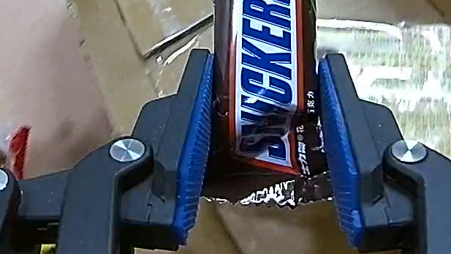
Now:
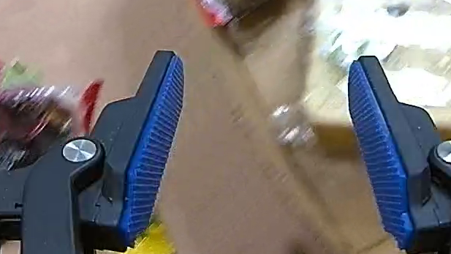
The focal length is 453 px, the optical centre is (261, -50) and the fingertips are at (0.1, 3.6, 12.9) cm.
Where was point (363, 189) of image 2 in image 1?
[293, 248]
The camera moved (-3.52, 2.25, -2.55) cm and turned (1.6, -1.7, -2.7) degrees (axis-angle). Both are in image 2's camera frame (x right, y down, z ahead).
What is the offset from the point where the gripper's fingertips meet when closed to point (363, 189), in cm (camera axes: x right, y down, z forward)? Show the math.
Match in image 1: (293, 248)
Lens distortion: too large to triangulate
Estimated depth ≈ 19.1 cm
Right of the camera ≈ 4.9 cm
Down from the camera ≈ 11.4 cm
From the fingertips = (right, down, depth) − fingertips = (4.9, 11.4, 19.1) − (0.1, 3.6, 12.9) = (4.8, 7.8, 6.2) cm
Between the fingers? no
